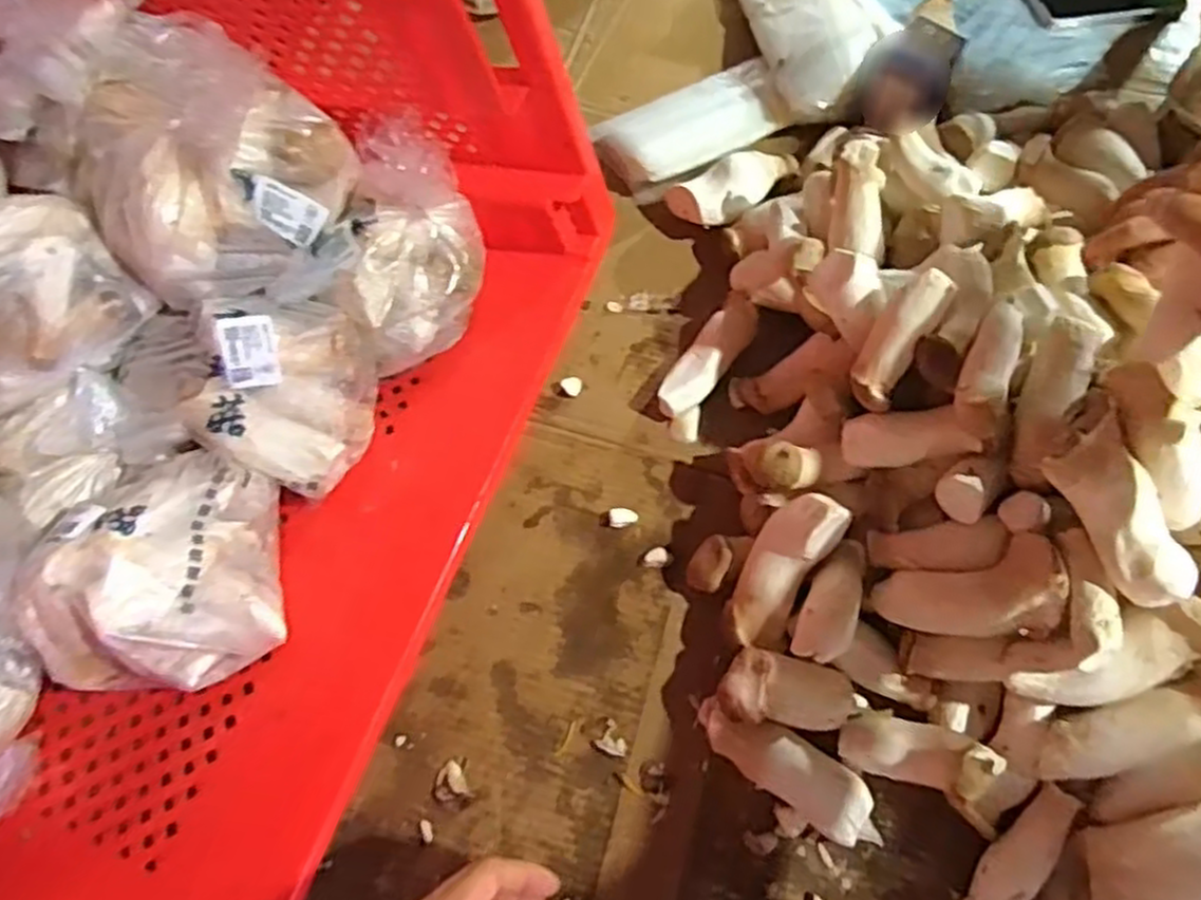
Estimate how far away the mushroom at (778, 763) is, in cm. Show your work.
Edges: (698, 708), (881, 838)
True size ≈ 14.0 cm
Size in the image = √((881 − 698)² + (838 − 708)²) = 224 px
Focal length ≈ 810 px
Distance = focal length × true size ÷ size in the image = 810 × 14.0 ÷ 224 = 50.6 cm
